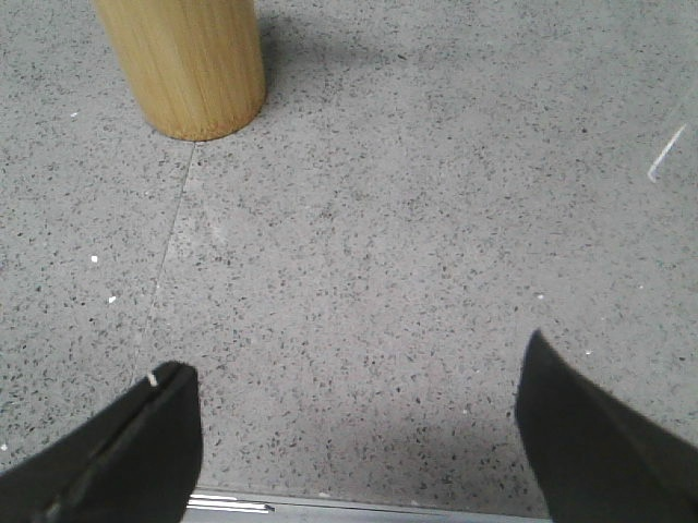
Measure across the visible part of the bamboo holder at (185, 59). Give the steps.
Actual size ~ 7.9 cm
Edges: (122, 70), (264, 70)
Size in pixels = 264 - 122 = 142 px
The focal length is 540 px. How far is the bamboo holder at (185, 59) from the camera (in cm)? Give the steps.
Distance from the camera = focal length * actual size / size in pixels = 540 * 7.9 / 142 = 30.0 cm
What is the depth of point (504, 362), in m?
0.263
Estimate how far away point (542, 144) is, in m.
0.329
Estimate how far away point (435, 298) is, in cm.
27.9
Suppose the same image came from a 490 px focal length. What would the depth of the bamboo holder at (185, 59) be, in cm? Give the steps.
Distance from the camera = focal length * actual size / size in pixels = 490 * 7.9 / 142 = 27.3 cm
